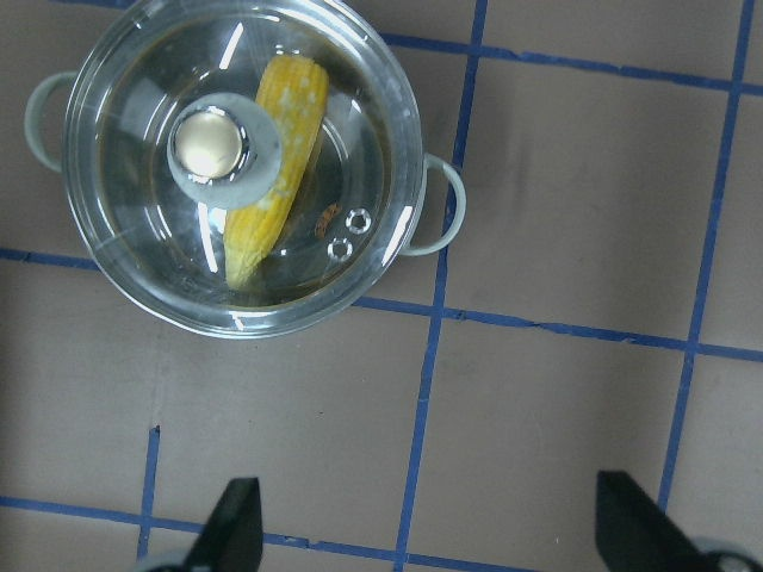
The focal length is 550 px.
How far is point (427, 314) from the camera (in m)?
0.51
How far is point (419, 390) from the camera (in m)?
0.52
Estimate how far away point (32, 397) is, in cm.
52.0
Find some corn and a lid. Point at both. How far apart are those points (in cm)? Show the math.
Corn: pixel (292, 94), depth ≈ 40.4 cm
Lid: pixel (175, 151), depth ≈ 30.9 cm
Offset across the image ≈ 8.1 cm
Depth offset = 40.4 - 30.9 = 9.5 cm
Straight-line distance = √(offset across the image² + depth offset²) = √(8.1² + 9.5²) = 12.5 cm
